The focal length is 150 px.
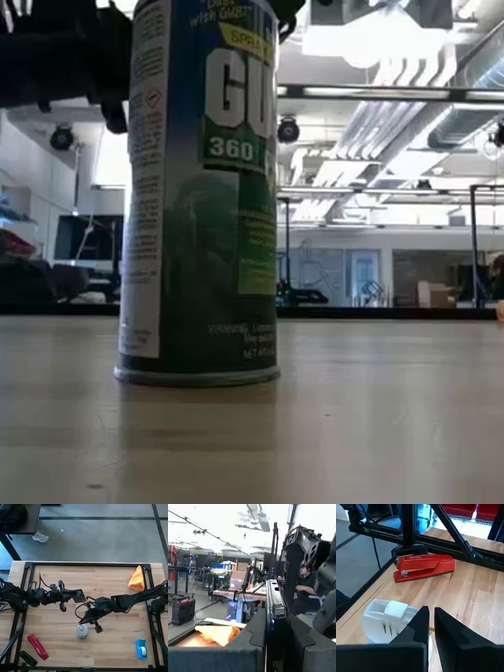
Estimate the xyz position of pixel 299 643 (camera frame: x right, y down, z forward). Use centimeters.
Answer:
(2.1, 2.4, 6.4)

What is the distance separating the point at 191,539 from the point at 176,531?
480 millimetres

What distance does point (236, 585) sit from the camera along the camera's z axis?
9.254 feet

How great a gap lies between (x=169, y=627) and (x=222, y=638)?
2579 millimetres

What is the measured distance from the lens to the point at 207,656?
0.117 ft

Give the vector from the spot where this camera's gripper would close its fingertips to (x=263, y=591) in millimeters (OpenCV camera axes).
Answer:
(169, 38, 2387)

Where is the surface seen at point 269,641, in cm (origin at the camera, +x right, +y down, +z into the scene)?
(0.9, 2.7, 7.5)

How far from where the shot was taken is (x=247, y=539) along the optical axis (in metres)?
4.890

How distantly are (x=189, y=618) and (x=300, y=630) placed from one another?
338.1 cm

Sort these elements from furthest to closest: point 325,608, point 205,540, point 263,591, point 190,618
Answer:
point 205,540, point 190,618, point 263,591, point 325,608

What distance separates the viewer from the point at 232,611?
2647mm

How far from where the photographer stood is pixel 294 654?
0.072m

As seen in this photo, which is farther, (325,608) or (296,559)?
(296,559)

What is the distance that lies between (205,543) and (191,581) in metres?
1.309

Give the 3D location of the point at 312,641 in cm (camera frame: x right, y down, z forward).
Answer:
(2.5, 2.2, 6.0)

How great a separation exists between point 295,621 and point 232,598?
7.715 feet

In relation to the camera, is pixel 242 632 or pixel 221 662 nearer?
pixel 221 662

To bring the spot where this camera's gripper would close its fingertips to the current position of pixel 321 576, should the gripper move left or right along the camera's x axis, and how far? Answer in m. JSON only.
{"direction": "right", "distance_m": 0.100}

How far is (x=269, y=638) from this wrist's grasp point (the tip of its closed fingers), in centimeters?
3.5

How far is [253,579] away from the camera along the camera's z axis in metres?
2.853

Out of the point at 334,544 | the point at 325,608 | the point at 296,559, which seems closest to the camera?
the point at 325,608

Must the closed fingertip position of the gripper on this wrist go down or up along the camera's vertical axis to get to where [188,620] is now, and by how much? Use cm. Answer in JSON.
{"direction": "down", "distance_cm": 64.6}

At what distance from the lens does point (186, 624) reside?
2934 millimetres

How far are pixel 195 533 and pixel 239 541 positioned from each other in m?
1.379

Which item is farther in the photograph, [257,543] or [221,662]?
[257,543]

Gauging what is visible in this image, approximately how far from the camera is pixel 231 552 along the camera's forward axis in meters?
5.000

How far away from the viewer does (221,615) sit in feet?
11.288
